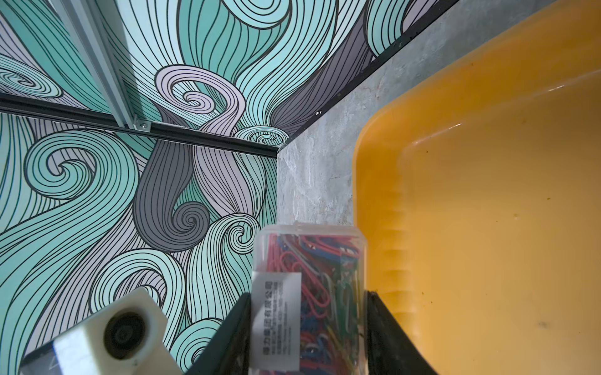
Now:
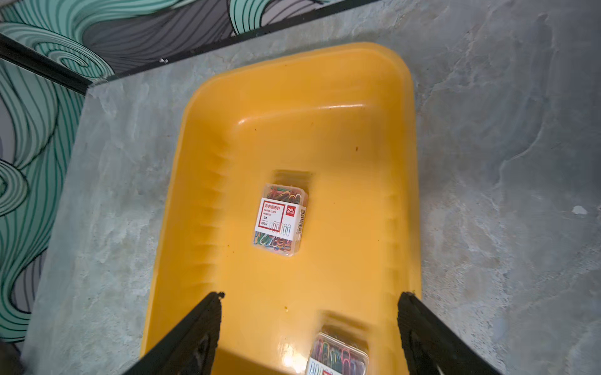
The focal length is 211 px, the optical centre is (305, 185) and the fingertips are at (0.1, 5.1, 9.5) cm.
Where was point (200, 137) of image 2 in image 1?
[371, 175]
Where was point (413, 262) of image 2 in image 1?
out of view
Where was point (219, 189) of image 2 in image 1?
[398, 227]
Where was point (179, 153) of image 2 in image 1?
[356, 192]
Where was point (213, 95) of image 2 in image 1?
[379, 128]
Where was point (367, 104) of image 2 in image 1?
out of view
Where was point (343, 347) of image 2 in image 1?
out of view
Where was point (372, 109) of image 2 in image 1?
out of view
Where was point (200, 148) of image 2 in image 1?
[371, 188]
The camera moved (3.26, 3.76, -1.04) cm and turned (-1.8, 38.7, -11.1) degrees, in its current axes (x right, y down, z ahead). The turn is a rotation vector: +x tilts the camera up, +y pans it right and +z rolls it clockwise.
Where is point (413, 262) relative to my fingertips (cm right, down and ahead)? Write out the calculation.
Same point in image 1: out of view, so can't triangulate
Estimated depth ~ 15.3 cm
Right of the camera ~ 7.8 cm
Down from the camera ~ 5.2 cm
Offset = (right, down, depth) - fingertips = (7.8, 5.2, 15.3) - (0.1, 5.1, 9.5) = (7.7, 0.1, 5.8) cm
Is that point where the fingertips would close? no
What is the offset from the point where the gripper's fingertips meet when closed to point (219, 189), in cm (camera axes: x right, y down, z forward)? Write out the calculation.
Same point in image 1: (398, 227)
Lens distortion: small, but non-square pixels can throw off triangulation
Estimated depth ~ 29.0 cm
Right of the camera = (x - centre x) * depth / focal length = (219 - 305) * 29.0 / 211 = -11.8 cm
Down from the camera = (y - centre y) * depth / focal length = (189 - 185) * 29.0 / 211 = 0.5 cm
Offset = (right, down, depth) - fingertips = (-11.8, 0.5, 29.0) - (0.1, 5.1, 9.5) = (-11.9, -4.6, 19.5) cm
Is that point where the fingertips would close? no
